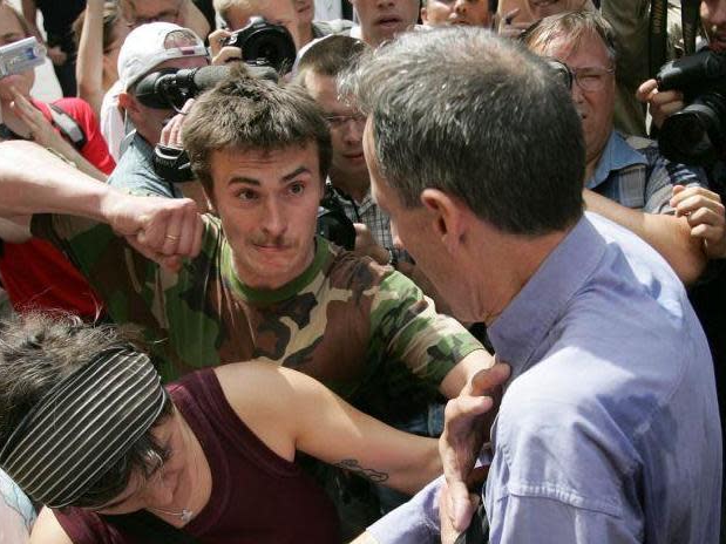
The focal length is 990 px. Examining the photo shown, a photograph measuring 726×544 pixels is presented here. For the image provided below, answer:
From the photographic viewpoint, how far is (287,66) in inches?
120

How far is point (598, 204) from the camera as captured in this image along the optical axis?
253 centimetres

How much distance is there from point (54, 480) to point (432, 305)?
921 millimetres

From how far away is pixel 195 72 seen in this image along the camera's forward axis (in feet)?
8.98

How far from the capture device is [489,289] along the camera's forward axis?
1369mm

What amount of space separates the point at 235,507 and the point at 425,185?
0.86 metres

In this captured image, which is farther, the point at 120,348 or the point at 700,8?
the point at 700,8

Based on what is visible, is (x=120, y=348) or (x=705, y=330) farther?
(x=705, y=330)

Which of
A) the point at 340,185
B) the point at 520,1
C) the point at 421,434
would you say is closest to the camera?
the point at 421,434

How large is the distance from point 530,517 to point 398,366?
3.49ft

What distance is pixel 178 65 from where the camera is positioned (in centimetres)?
310

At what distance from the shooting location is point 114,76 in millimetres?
4704

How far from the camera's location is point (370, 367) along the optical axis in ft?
7.37

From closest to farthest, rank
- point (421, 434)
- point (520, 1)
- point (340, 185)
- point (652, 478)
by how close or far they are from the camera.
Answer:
point (652, 478)
point (421, 434)
point (340, 185)
point (520, 1)

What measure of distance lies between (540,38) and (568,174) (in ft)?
5.41

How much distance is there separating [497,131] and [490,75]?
0.27ft

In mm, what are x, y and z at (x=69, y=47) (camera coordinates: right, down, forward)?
(-1846, -1414, 6225)

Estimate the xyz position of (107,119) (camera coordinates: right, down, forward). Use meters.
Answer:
(-1.01, -0.61, 3.92)

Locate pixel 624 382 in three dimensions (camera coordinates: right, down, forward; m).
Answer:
(0.32, 0.13, 1.21)

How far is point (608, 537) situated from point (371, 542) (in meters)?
0.59

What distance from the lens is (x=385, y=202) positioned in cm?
142

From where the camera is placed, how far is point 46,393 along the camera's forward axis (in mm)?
1678
